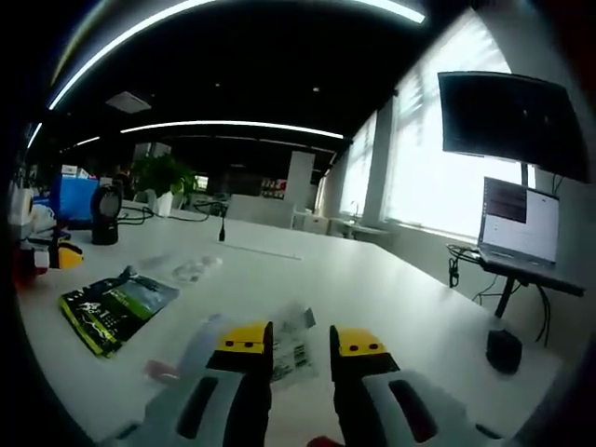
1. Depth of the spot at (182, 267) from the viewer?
I'd estimate 31.0 centimeters.
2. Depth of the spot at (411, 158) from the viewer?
I'd estimate 168.5 centimeters.
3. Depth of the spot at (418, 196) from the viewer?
I'd estimate 151.0 centimeters.
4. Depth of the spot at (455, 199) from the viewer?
I'd estimate 103.9 centimeters.
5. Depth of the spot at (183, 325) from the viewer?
I'd estimate 16.8 centimeters.
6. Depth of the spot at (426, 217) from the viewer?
I'd estimate 135.5 centimeters.
